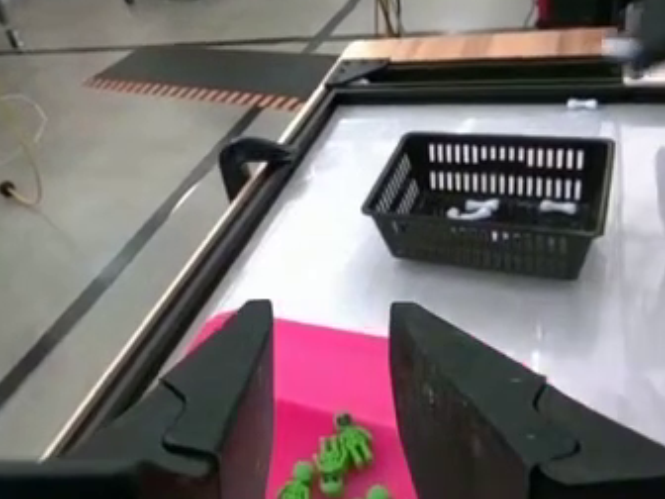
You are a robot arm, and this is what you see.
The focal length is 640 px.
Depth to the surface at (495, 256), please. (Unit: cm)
roughly 44.3 centimetres
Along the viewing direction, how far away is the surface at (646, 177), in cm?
roughly 51.3 centimetres
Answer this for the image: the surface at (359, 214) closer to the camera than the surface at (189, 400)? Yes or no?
no
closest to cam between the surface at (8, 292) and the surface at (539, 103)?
the surface at (539, 103)
